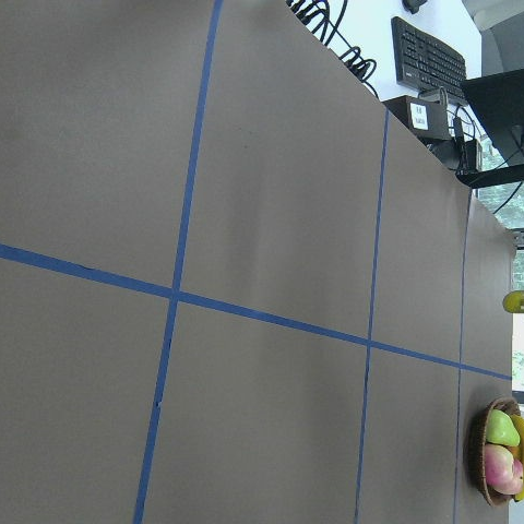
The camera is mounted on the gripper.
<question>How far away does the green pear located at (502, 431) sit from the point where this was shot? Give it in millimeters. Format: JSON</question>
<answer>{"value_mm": 1072}</answer>
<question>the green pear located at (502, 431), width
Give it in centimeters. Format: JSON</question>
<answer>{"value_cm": 6}</answer>
